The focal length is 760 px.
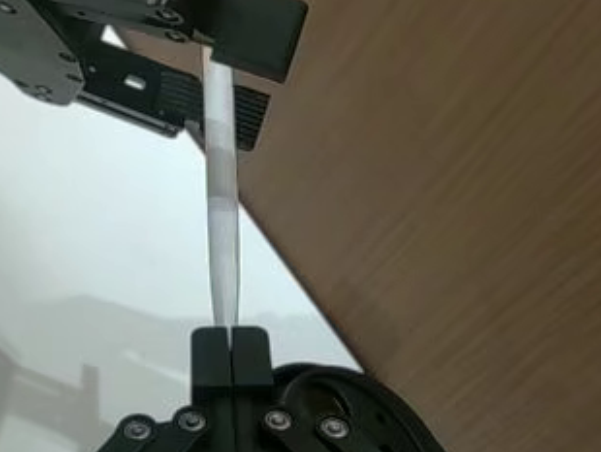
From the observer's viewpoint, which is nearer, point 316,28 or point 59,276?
point 59,276

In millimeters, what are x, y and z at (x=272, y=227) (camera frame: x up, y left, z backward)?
(-1, 21, -523)

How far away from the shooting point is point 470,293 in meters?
0.44

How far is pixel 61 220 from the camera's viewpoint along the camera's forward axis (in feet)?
1.37

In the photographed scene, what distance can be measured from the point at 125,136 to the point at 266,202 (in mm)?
107

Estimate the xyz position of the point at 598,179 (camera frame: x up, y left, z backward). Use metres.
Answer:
(0.023, -0.139, -0.386)

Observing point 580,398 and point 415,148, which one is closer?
point 580,398

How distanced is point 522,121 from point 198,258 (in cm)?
19.8

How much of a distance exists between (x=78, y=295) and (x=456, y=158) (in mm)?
217

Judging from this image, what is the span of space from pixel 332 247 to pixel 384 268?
39 mm

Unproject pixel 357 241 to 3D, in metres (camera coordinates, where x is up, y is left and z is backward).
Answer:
(-0.009, -0.033, -0.480)

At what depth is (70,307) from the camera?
1.246ft

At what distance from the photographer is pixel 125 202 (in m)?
0.46

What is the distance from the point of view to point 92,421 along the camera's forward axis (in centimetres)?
34.3

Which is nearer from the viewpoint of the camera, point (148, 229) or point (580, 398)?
point (580, 398)

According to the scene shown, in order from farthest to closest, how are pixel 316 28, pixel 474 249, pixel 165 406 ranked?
pixel 316 28, pixel 474 249, pixel 165 406

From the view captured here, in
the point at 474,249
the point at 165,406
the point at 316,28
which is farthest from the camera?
the point at 316,28

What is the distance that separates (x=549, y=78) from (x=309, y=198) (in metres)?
0.17

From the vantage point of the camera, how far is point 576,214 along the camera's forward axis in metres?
0.40

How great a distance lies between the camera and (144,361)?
1.267 ft

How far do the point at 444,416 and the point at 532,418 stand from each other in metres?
0.05

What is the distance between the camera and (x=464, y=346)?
443mm

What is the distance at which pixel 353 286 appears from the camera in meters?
0.48
